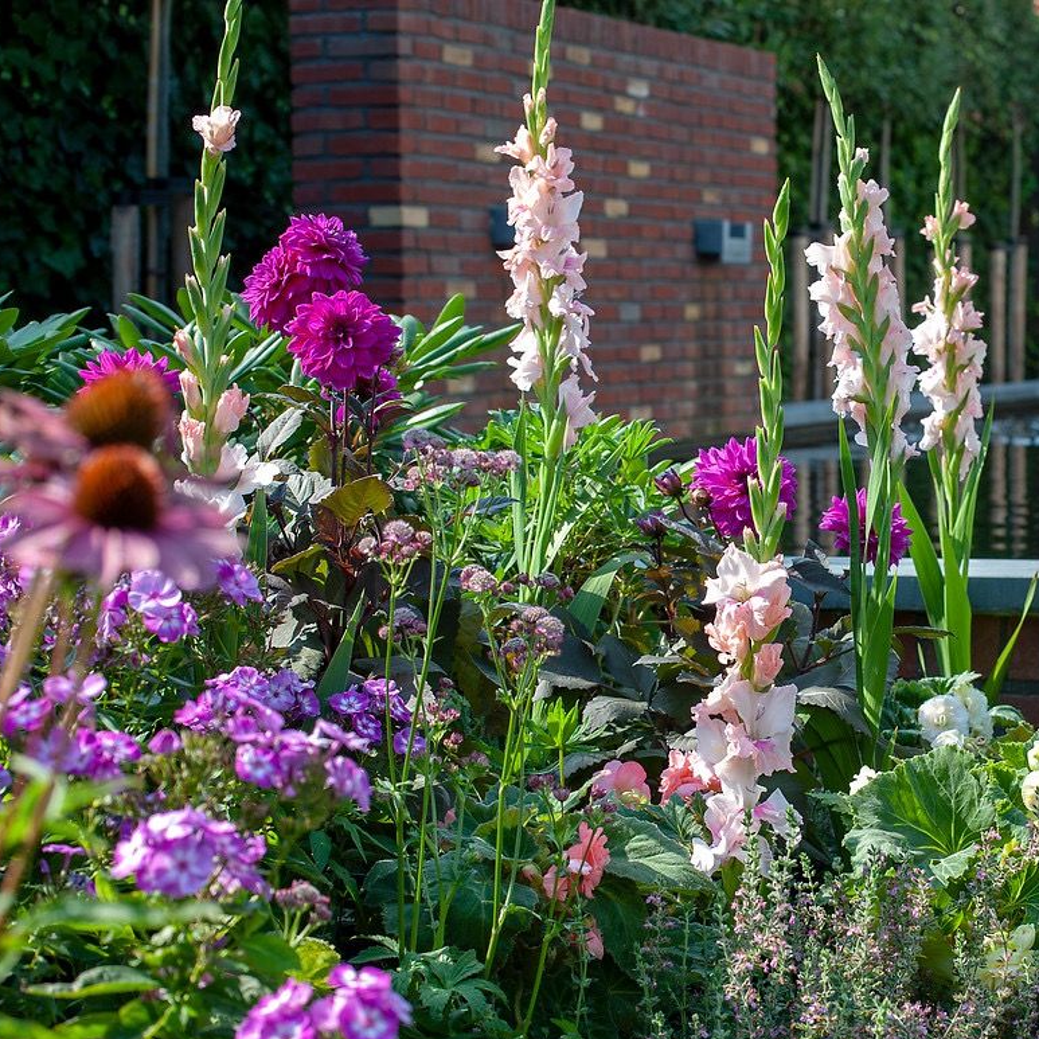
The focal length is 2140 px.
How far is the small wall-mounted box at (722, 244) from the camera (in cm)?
1092.2
